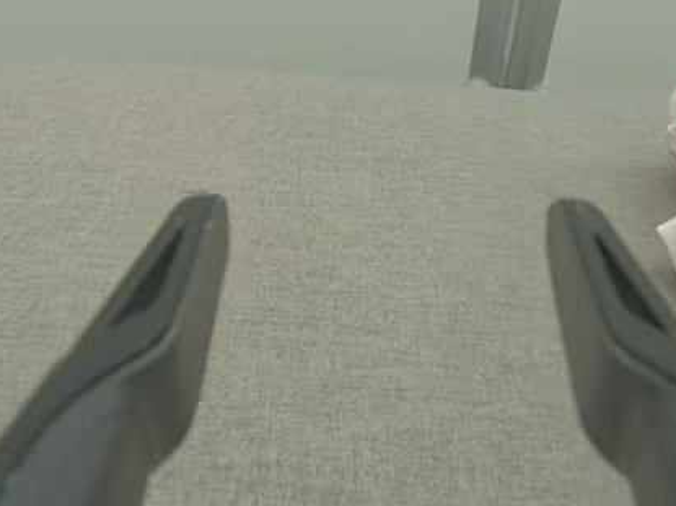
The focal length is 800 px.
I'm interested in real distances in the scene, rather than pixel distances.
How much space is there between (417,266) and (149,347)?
239mm

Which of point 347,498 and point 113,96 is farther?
point 113,96

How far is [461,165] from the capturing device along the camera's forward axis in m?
0.384

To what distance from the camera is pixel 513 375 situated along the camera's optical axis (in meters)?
0.273

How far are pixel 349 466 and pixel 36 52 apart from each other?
2.274ft

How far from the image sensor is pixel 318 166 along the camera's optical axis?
0.375 meters

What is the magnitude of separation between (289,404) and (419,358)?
0.159ft

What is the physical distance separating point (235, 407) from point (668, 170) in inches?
10.21

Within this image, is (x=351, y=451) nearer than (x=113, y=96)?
Yes

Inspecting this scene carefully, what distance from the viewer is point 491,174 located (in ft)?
1.238

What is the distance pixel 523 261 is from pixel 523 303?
1.09 inches

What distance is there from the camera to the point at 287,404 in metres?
0.259

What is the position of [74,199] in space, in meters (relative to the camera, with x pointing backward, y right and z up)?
(-0.344, -0.114, 0.024)

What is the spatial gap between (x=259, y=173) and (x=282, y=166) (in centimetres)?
1.2

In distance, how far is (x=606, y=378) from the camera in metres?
0.086

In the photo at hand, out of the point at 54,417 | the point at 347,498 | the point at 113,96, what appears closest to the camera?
the point at 54,417

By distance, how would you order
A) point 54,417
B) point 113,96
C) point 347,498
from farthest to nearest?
point 113,96 > point 347,498 > point 54,417

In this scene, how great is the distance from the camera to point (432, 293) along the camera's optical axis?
0.303 meters

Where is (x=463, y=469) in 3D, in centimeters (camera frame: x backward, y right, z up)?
(-24.4, 3.8, -6.5)

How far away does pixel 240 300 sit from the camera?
0.968ft

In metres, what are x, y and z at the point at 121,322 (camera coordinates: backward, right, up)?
(-0.086, -0.023, -0.007)

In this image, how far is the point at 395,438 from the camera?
25.1cm
